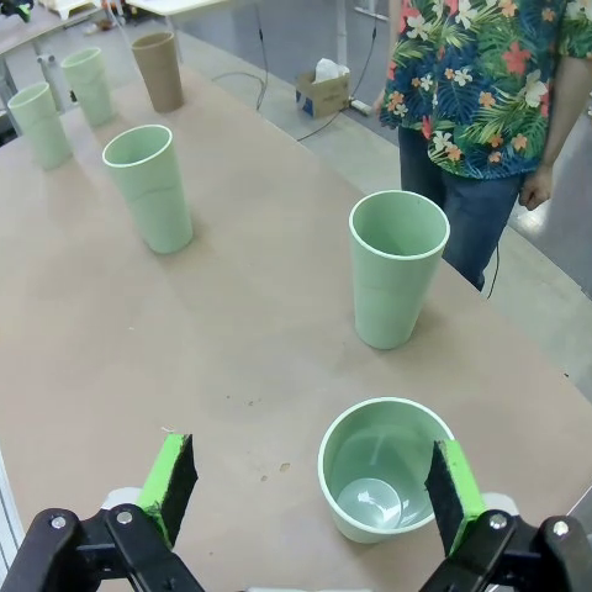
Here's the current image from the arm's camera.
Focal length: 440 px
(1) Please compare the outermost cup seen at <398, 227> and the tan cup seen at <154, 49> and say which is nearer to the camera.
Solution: the outermost cup
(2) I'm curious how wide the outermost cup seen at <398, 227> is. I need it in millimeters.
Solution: It's about 75 mm across.
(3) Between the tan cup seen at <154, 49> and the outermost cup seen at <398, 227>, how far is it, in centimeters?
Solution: Just about 63.1 cm.
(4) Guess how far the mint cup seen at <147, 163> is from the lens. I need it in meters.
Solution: I'd estimate 0.475 m.
